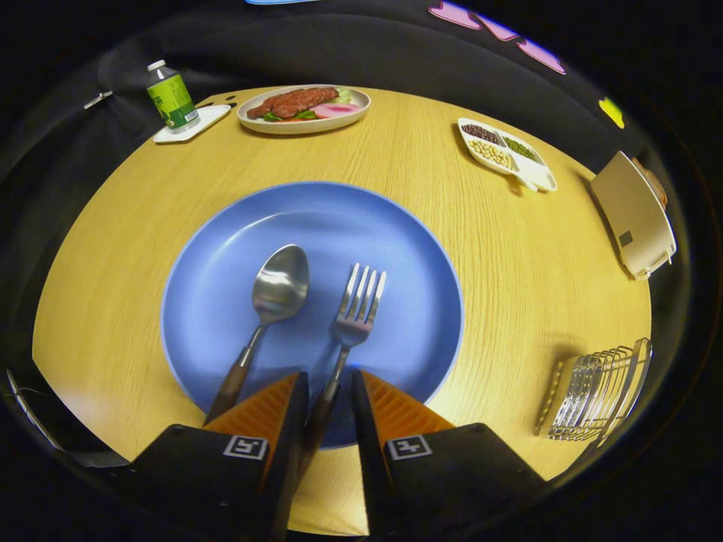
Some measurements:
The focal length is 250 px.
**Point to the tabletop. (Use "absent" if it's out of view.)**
x=522, y=257

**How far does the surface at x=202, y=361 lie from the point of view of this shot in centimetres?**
13.0

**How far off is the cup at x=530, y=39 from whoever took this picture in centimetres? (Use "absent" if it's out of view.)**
absent

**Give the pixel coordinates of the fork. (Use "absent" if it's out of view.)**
x=349, y=332

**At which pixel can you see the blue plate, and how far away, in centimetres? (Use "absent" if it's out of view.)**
x=220, y=316, 15.1 cm

